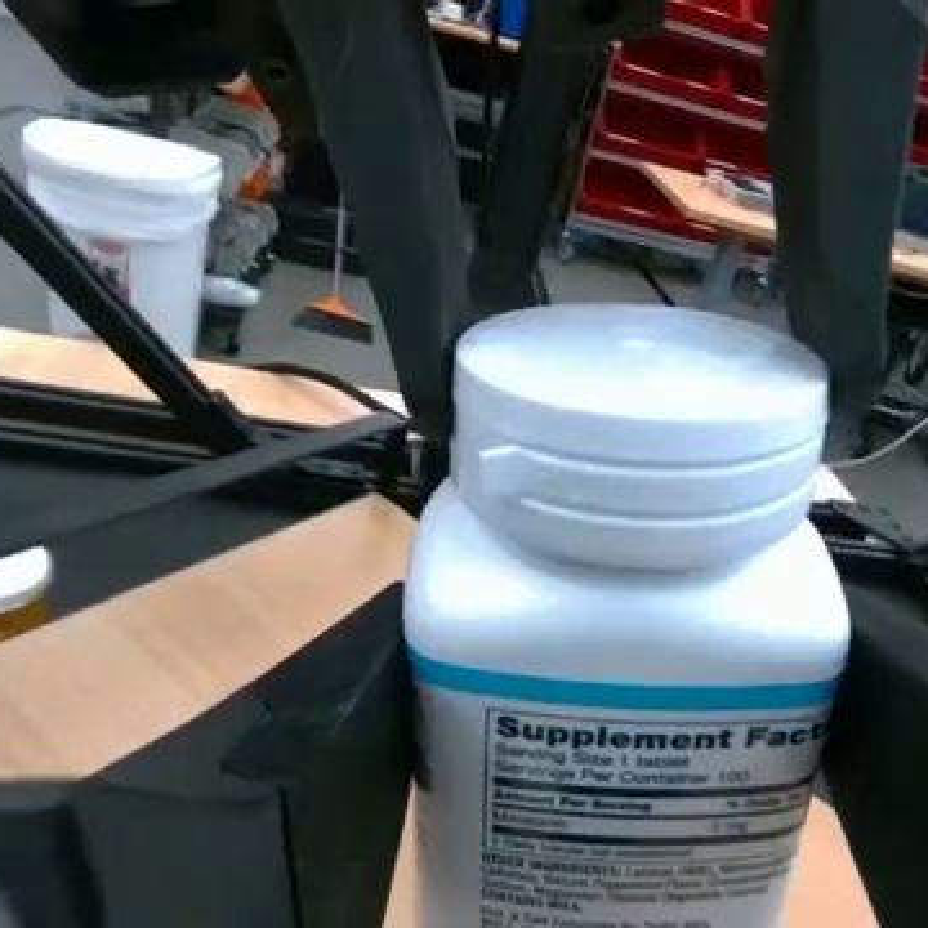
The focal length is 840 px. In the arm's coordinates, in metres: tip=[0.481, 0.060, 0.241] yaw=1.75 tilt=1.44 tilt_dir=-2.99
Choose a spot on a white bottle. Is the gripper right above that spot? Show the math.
White bottle: at (627, 607)
Where the gripper would land: (604, 611)
Error right in the picture ≈ -0.005 m, after correcting for the viewing angle (in raw pixels, the point is right of the landing spot)
Error up in the picture ≈ -0.022 m
Picture right, in the arm's axes = (cos(yaw), sin(yaw)) = (cos(1.75), sin(1.75)) = (-0.178, 0.984)
Picture up, in the arm's axes = (-sin(yaw), cos(yaw)) = (-0.984, -0.178)
Move = error right * picture right + error up * picture up = -0.005 * (-0.178, 0.984) + (-0.022) * (-0.984, -0.178) = (0.023, -0.001) m
Target = tip + move = (0.481, 0.060) + (0.023, -0.001) = (0.504, 0.059) m
Distance to move = sqrt(0.023^2 + (-0.001)^2) = 0.023 m
Lined up (within 0.02 m)? 0.023 >= 0.02, so no
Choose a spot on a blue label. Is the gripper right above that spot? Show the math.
Blue label: at (444, 674)
Where the gripper would land: (604, 611)
Error right in the picture ≈ -0.020 m
Error up in the picture ≈ -0.023 m
Picture right, in the arm's axes = (cos(yaw), sin(yaw)) = (cos(1.75), sin(1.75)) = (-0.178, 0.984)
Picture up, in the arm's axes = (-sin(yaw), cos(yaw)) = (-0.984, -0.178)
Move = error right * picture right + error up * picture up = -0.020 * (-0.178, 0.984) + (-0.023) * (-0.984, -0.178) = (0.026, -0.016) m
Target = tip + move = (0.481, 0.060) + (0.026, -0.016) = (0.507, 0.044) m
Distance to move = sqrt(0.026^2 + (-0.016)^2) = 0.031 m
Lined up (within 0.02 m)? 0.031 >= 0.02, so no
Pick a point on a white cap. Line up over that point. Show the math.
White cap: at (1, 583)
Where the gripper would land: (604, 611)
Error right in the picture ≈ -0.188 m
Error up in the picture ≈ 0.185 m
Picture right, in the arm's axes = (cos(yaw), sin(yaw)) = (cos(1.75), sin(1.75)) = (-0.178, 0.984)
Picture up, in the arm's axes = (-sin(yaw), cos(yaw)) = (-0.984, -0.178)
Move = error right * picture right + error up * picture up = -0.188 * (-0.178, 0.984) + 0.185 * (-0.984, -0.178) = (-0.149, -0.218) m
Target = tip + move = (0.481, 0.060) + (-0.149, -0.218) = (0.332, -0.158) m
Distance to move = sqrt((-0.149)^2 + (-0.218)^2) = 0.264 m
Already lined up (within 0.02 m)? 0.264 >= 0.02, so no
